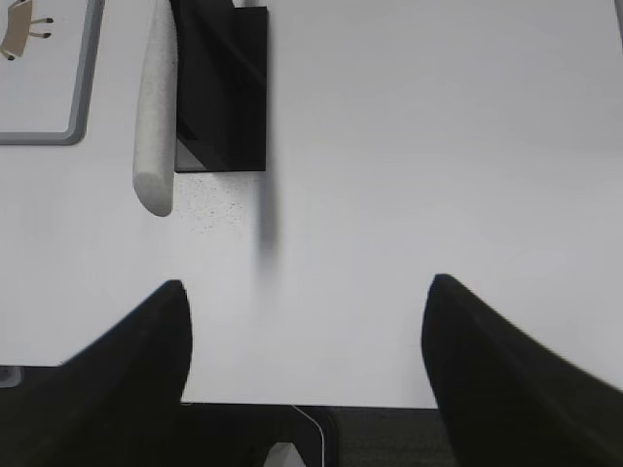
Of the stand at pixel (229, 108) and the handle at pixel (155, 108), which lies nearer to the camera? The handle.
